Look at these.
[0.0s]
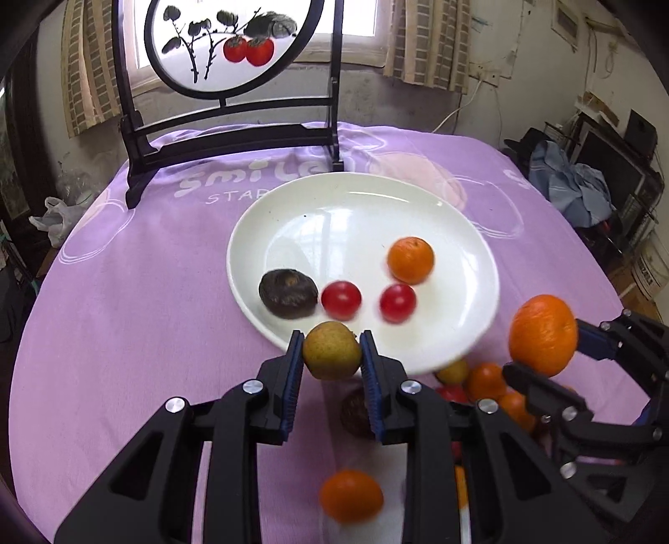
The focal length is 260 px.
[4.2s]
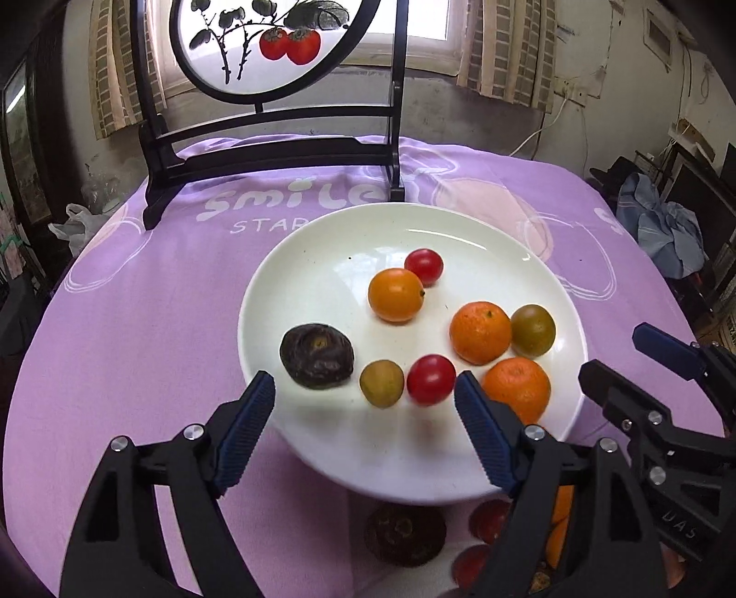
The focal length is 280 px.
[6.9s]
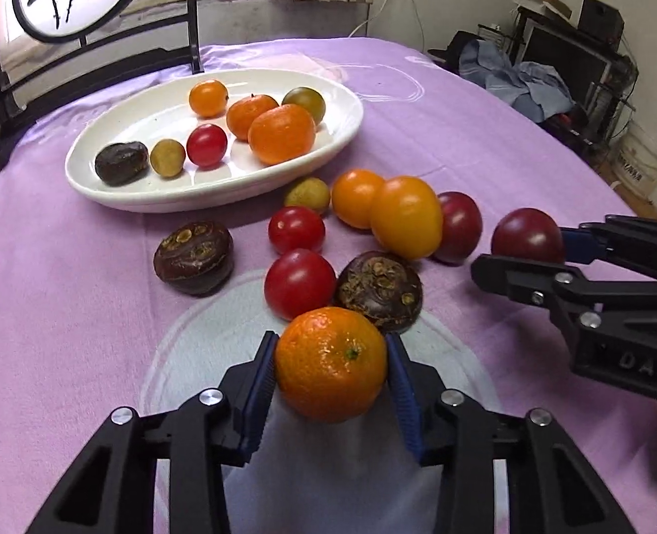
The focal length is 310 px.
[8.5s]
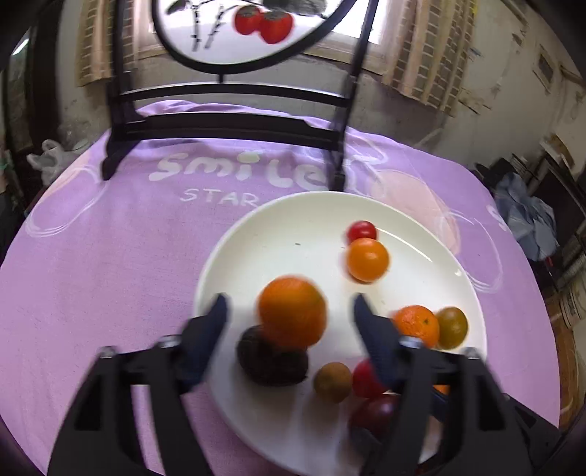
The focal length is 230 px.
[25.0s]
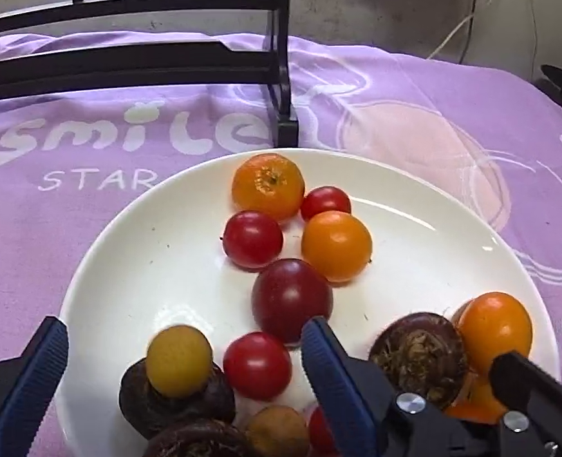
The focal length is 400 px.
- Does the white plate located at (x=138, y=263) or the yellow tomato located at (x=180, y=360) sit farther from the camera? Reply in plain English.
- Looking at the white plate located at (x=138, y=263) and the yellow tomato located at (x=180, y=360), the one further back is the white plate.
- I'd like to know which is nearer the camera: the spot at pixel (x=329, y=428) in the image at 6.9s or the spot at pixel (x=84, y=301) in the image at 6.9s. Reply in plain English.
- Weighing the spot at pixel (x=329, y=428) in the image at 6.9s against the spot at pixel (x=84, y=301) in the image at 6.9s for camera distance, the nearer is the spot at pixel (x=329, y=428) in the image at 6.9s.
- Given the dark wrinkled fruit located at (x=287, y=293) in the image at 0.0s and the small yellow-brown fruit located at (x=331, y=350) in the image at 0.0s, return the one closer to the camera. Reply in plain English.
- Comparing the dark wrinkled fruit located at (x=287, y=293) in the image at 0.0s and the small yellow-brown fruit located at (x=331, y=350) in the image at 0.0s, the smaller distance from the camera belongs to the small yellow-brown fruit.
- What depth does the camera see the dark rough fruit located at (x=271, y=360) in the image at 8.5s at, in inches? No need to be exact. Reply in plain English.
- Measured from the camera, the dark rough fruit located at (x=271, y=360) in the image at 8.5s is 5 in away.
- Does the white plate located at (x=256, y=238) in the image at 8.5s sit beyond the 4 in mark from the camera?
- Yes
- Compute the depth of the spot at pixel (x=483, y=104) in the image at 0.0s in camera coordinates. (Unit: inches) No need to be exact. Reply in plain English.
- In camera coordinates, the spot at pixel (x=483, y=104) in the image at 0.0s has a depth of 33 in.
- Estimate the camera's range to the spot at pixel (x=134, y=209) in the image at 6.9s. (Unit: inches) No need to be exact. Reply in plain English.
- Along the camera's viewing axis, the spot at pixel (x=134, y=209) in the image at 6.9s is 6 in out.
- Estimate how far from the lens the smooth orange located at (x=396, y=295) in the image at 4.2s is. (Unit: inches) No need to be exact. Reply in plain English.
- The range from the camera to the smooth orange located at (x=396, y=295) in the image at 4.2s is 7 in.
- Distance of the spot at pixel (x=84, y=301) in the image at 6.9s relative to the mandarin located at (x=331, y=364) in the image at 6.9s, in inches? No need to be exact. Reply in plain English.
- The actual distance between the mandarin located at (x=331, y=364) in the image at 6.9s and the spot at pixel (x=84, y=301) in the image at 6.9s is close to 6 in.
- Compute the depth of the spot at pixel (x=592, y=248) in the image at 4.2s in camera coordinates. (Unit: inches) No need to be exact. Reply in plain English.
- The range from the camera to the spot at pixel (x=592, y=248) in the image at 4.2s is 11 in.
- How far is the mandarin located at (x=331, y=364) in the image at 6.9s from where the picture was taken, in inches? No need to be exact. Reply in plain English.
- The z-distance from the camera to the mandarin located at (x=331, y=364) in the image at 6.9s is 4 in.
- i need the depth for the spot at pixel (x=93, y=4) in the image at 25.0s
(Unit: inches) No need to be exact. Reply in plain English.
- The z-distance from the camera to the spot at pixel (x=93, y=4) in the image at 25.0s is 10 in.
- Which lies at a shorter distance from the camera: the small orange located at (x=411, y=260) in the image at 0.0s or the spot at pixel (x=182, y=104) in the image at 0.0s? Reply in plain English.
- Between the small orange located at (x=411, y=260) in the image at 0.0s and the spot at pixel (x=182, y=104) in the image at 0.0s, the one closer to the camera is the small orange located at (x=411, y=260) in the image at 0.0s.
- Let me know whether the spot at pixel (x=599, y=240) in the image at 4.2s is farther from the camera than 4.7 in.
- Yes
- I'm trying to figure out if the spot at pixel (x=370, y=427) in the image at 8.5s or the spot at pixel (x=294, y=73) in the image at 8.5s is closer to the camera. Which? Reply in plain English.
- Comparing the spot at pixel (x=370, y=427) in the image at 8.5s and the spot at pixel (x=294, y=73) in the image at 8.5s, the smaller distance from the camera belongs to the spot at pixel (x=370, y=427) in the image at 8.5s.
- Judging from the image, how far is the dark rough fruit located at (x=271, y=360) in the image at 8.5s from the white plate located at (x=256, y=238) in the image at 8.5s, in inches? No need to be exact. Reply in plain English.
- The actual distance between the dark rough fruit located at (x=271, y=360) in the image at 8.5s and the white plate located at (x=256, y=238) in the image at 8.5s is close to 4 in.
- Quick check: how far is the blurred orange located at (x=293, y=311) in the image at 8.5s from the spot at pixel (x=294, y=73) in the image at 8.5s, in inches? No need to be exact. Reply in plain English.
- The vector from the blurred orange located at (x=293, y=311) in the image at 8.5s to the spot at pixel (x=294, y=73) in the image at 8.5s has a length of 36 in.
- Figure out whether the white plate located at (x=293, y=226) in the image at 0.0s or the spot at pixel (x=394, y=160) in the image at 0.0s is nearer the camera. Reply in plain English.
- Of the spot at pixel (x=394, y=160) in the image at 0.0s and the white plate located at (x=293, y=226) in the image at 0.0s, the shallower in depth is the white plate located at (x=293, y=226) in the image at 0.0s.
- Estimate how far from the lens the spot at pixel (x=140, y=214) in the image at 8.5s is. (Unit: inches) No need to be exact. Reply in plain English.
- The photo places the spot at pixel (x=140, y=214) in the image at 8.5s at a depth of 8 in.
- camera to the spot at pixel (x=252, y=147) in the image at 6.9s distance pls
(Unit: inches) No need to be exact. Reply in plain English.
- The estimated depth of the spot at pixel (x=252, y=147) in the image at 6.9s from the camera is 7 in.
